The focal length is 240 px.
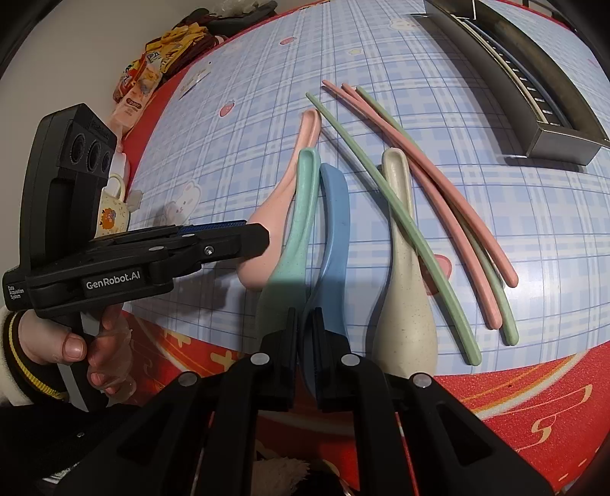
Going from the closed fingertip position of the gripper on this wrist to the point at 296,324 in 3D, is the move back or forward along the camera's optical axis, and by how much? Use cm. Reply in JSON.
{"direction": "back", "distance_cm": 2.4}

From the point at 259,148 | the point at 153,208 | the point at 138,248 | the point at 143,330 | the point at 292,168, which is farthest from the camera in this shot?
the point at 153,208

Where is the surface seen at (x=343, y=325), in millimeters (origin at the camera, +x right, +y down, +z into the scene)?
(23, 41, 131)

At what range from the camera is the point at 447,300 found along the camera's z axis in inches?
4.14

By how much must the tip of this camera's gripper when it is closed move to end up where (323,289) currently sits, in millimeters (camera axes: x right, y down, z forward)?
(10, -17, 2)

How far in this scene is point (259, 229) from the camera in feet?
0.460

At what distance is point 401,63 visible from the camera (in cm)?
15.7

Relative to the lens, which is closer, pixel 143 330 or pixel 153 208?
pixel 143 330

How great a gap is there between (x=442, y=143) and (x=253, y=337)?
19.2 centimetres

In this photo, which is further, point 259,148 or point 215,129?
point 215,129

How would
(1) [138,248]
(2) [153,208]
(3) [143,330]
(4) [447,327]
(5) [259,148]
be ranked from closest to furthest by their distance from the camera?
(1) [138,248]
(4) [447,327]
(5) [259,148]
(3) [143,330]
(2) [153,208]

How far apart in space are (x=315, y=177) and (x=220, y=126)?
173 millimetres

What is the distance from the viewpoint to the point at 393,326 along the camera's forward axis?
0.350 feet

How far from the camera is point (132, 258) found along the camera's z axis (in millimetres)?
70

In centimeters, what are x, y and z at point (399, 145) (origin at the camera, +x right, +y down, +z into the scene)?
(6.4, -7.2, 13.5)

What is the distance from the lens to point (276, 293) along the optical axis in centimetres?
14.0

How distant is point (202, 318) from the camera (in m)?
0.183

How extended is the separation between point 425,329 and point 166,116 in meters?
0.528

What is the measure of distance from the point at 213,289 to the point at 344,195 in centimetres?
12.7

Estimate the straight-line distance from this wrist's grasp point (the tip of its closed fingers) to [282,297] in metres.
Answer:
0.019

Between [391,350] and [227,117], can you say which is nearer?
[391,350]

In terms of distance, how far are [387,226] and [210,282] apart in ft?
0.476

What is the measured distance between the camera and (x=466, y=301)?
10.6 cm

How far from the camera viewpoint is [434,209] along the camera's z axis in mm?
125

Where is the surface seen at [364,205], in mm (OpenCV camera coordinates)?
(39, -31, 145)

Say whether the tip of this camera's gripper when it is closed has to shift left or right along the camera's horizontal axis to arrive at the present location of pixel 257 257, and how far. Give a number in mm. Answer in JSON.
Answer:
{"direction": "left", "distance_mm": 31}

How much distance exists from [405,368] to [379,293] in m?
0.046
